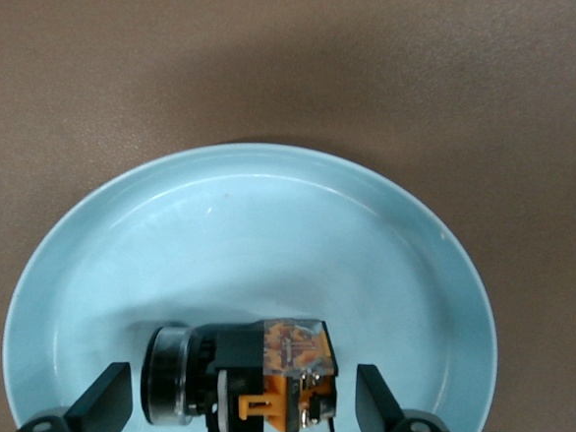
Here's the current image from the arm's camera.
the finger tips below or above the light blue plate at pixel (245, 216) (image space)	Below
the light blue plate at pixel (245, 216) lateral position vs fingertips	0.1in right
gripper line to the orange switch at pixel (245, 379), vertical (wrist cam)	0.8in up
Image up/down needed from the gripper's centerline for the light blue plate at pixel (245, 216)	Up
